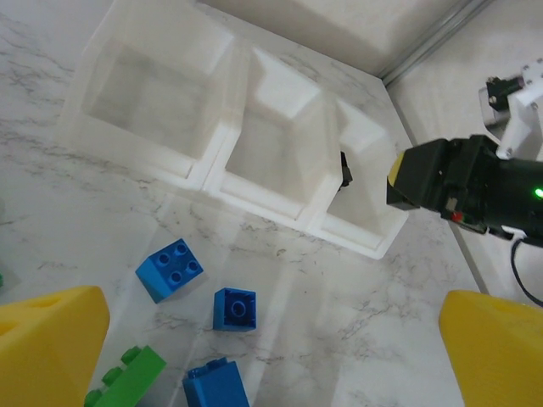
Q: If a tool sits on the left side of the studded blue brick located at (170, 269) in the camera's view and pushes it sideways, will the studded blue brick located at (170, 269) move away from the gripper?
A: no
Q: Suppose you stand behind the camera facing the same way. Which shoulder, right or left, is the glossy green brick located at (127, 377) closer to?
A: left
